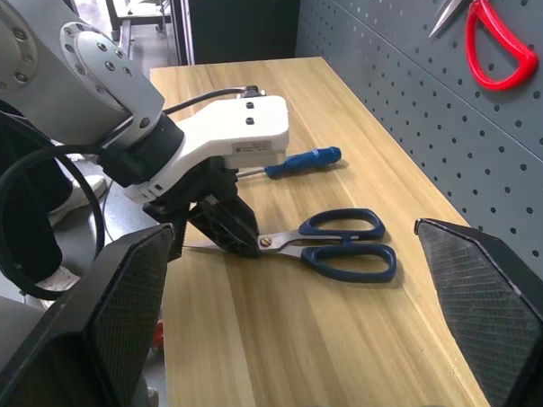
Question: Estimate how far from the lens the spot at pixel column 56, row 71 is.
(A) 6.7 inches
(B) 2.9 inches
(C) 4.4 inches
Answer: A

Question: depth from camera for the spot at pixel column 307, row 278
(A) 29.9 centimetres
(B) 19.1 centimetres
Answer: A

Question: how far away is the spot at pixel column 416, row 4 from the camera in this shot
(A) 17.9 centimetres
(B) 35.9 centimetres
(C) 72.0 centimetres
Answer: B

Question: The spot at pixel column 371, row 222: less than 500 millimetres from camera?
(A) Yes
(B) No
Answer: A

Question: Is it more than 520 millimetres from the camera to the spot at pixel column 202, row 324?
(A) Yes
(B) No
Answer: B

